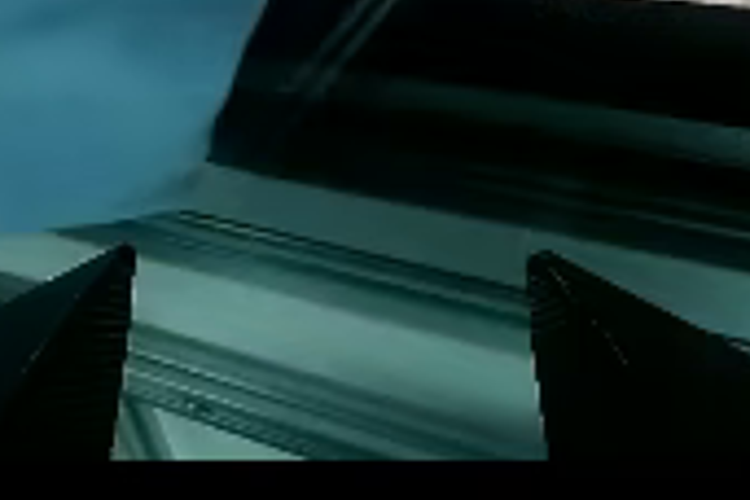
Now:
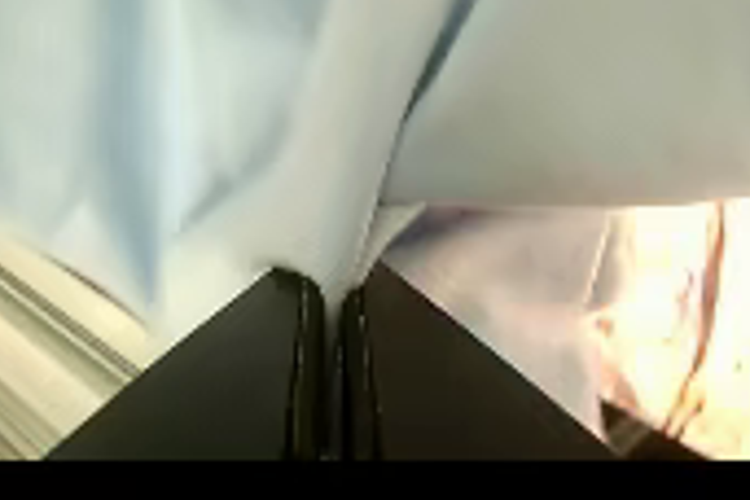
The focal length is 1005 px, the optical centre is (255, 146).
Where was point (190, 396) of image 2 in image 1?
on the gripper
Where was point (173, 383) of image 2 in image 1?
on the gripper
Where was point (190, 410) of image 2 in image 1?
on the gripper
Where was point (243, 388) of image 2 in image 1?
on the gripper
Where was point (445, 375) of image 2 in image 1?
on the gripper
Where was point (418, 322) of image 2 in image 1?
on the gripper
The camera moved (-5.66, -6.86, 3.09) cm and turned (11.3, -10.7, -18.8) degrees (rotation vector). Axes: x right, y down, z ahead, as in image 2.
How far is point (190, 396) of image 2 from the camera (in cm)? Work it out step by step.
Match in image 1: it moves with the camera, so can't triangulate
Estimated depth ≈ 10.8 cm
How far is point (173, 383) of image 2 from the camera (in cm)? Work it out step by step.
Match in image 1: it moves with the camera, so can't triangulate
Estimated depth ≈ 11.2 cm
